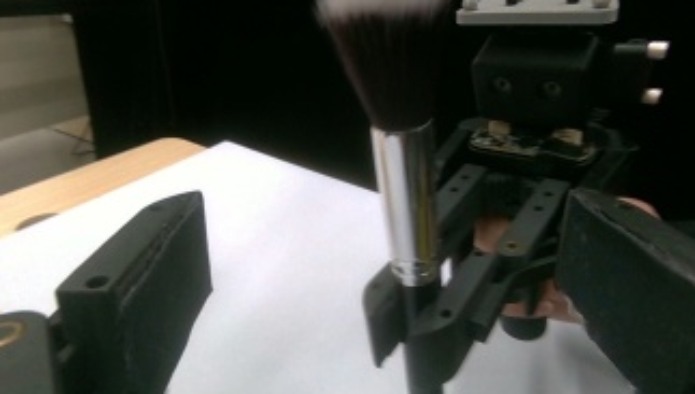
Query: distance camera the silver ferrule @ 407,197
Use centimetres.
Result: Approximately 11.2 centimetres.
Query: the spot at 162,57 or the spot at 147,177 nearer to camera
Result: The spot at 147,177.
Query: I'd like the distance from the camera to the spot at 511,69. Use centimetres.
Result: Approximately 18.3 centimetres.
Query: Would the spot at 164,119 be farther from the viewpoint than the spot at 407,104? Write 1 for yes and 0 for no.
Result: 1
